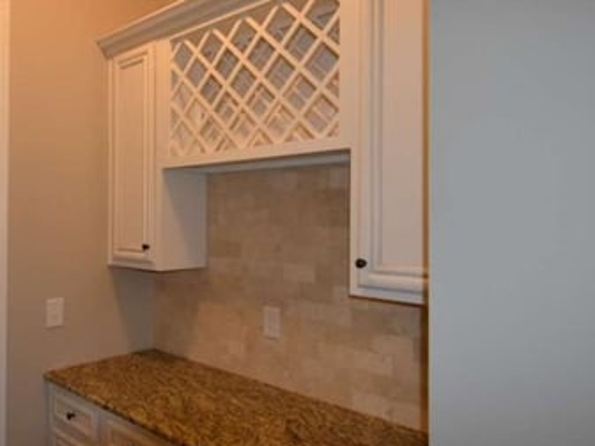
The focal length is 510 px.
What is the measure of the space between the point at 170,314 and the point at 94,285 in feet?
1.33

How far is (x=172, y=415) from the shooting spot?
169cm

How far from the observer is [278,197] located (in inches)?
80.5

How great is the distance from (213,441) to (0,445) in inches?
39.8

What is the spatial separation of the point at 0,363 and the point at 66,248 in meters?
0.54

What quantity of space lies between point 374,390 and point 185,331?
96cm

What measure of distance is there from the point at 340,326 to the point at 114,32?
5.16 ft

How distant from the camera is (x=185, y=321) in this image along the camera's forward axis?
237 centimetres

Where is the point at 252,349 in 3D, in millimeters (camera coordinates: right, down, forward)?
(-202, 528, 2140)

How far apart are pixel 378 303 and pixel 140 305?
1.23m

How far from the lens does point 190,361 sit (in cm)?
233

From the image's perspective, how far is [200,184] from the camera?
2232mm

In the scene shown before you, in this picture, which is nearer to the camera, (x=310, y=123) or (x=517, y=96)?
(x=517, y=96)

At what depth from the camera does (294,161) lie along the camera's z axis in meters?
1.82

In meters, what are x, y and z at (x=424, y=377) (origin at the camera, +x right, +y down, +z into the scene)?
(0.38, 0.48, 1.71)

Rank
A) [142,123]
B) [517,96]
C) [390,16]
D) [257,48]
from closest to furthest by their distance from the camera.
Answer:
[517,96], [390,16], [257,48], [142,123]

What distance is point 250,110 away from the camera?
1.79 metres

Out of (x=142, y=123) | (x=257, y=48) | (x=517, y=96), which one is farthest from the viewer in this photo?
(x=142, y=123)

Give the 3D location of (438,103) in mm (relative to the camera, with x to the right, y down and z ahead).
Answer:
(175, -156, 701)

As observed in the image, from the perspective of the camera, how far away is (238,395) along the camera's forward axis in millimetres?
1949

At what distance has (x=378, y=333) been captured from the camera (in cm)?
181

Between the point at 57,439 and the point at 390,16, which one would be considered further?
the point at 57,439

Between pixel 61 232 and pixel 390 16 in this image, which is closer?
pixel 390 16
